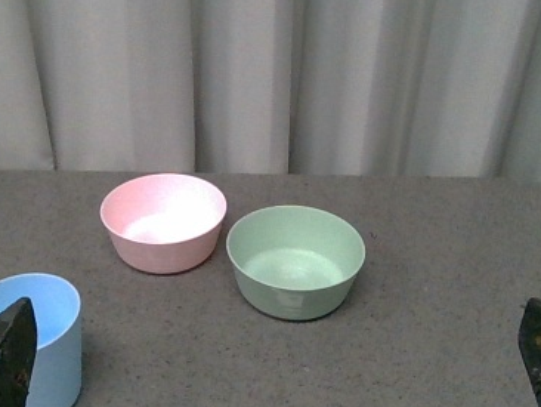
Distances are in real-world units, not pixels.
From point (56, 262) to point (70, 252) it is 1.9 centimetres.
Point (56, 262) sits 55.3 centimetres from the camera.
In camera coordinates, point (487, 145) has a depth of 72.5 centimetres.
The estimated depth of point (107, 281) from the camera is 53.4 centimetres.
